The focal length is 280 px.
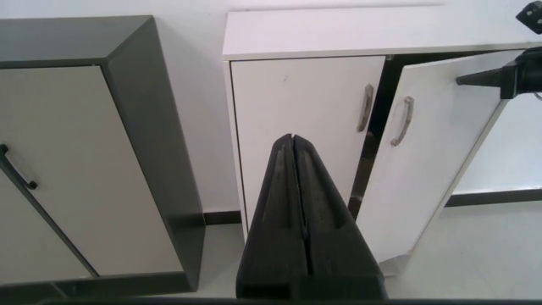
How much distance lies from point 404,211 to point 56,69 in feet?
2.40

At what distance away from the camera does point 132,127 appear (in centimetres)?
46.5

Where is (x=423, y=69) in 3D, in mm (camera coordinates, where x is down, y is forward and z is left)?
(-132, 417, -233)

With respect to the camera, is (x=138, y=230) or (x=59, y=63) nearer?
(x=59, y=63)

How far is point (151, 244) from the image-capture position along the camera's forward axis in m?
0.67

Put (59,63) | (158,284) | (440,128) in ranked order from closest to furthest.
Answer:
(59,63)
(440,128)
(158,284)

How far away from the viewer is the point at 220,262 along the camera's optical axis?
0.92 metres

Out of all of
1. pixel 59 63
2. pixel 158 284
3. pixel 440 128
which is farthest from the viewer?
pixel 158 284

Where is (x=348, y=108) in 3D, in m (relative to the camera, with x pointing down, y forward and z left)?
(-0.079, 0.459, -0.129)

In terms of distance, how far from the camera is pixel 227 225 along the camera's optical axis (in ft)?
3.37

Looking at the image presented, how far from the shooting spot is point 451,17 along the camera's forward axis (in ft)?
1.75

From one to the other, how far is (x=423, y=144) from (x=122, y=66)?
550mm

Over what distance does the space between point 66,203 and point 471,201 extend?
131.3 cm

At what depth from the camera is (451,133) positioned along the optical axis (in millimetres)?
524

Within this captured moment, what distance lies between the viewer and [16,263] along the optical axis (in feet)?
2.18

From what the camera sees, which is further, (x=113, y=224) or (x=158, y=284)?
(x=158, y=284)

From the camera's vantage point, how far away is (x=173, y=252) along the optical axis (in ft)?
2.28

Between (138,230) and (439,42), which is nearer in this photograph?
(439,42)

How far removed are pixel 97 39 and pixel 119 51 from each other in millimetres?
66

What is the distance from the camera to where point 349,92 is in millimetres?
440

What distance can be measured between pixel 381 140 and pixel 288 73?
22.0cm

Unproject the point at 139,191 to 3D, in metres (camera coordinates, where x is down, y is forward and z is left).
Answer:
(0.071, 0.551, 0.264)

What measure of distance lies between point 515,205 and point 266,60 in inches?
48.17
